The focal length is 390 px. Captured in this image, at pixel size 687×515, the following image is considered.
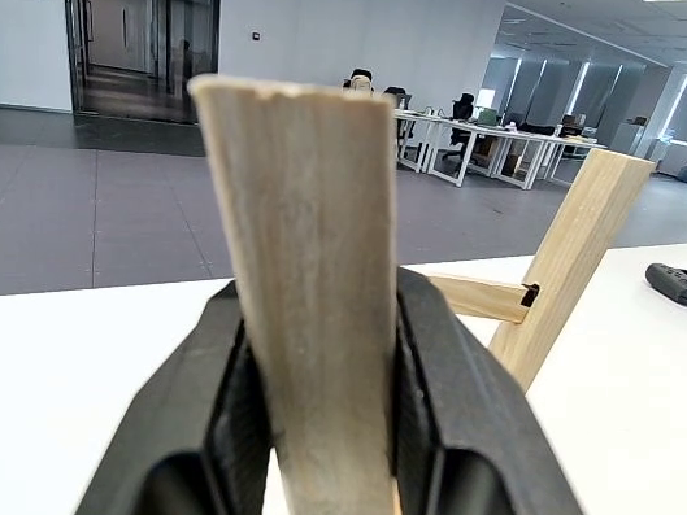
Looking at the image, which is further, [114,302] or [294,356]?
[114,302]

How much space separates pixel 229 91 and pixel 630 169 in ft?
0.56

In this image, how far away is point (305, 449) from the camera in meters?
0.07

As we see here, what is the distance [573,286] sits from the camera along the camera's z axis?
183 mm

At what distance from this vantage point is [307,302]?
0.199 feet

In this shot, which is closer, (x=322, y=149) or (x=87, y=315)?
(x=322, y=149)

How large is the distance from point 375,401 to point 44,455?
289 mm

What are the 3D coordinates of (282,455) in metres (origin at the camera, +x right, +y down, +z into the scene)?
(-0.012, 0.038, 0.075)

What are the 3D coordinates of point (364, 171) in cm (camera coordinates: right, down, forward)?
(0.3, -1.2, 5.6)

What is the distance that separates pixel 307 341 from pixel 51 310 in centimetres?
42.6

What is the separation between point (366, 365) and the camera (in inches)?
2.54

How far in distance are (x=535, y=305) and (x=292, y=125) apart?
0.573ft

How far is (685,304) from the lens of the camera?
662 mm

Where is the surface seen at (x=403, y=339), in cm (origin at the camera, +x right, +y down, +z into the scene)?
(1.0, 1.3, 6.3)

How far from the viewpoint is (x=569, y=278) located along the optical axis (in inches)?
7.09

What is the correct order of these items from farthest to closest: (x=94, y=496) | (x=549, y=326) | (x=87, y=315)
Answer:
1. (x=87, y=315)
2. (x=549, y=326)
3. (x=94, y=496)

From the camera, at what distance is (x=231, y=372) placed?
0.06m

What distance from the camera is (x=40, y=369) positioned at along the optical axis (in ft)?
1.05

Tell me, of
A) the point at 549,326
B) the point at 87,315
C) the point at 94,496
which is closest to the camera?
the point at 94,496

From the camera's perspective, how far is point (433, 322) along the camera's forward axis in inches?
2.53

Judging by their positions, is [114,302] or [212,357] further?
[114,302]

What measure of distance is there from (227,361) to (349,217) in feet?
0.10
